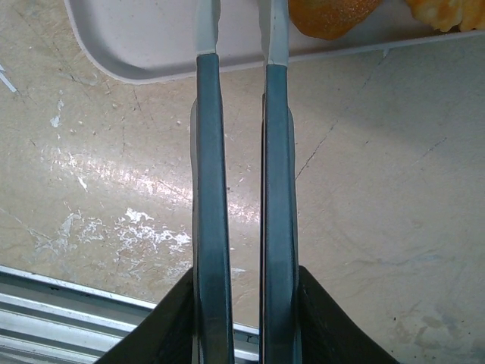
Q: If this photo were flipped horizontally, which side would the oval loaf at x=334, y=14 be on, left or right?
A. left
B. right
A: A. left
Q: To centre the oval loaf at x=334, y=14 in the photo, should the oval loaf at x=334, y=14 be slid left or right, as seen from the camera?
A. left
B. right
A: A. left
